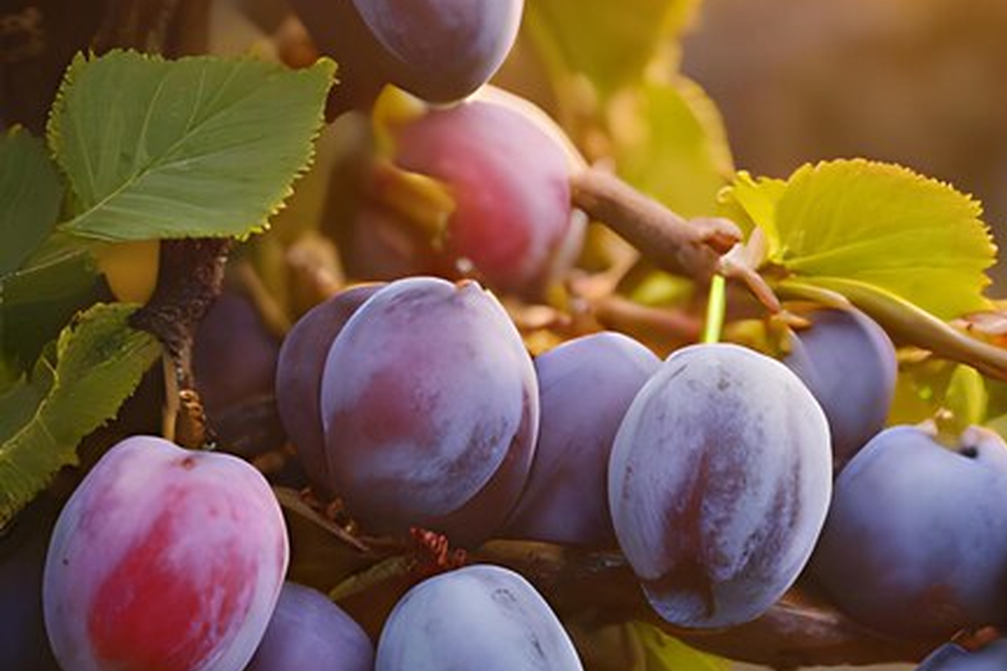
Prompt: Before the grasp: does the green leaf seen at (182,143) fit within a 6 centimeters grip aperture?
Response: yep

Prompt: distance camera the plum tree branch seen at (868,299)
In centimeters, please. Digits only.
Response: 49.7

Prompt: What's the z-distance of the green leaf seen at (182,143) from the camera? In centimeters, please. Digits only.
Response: 46.0

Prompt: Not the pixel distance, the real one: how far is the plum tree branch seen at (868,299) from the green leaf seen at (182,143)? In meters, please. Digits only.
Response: 0.123

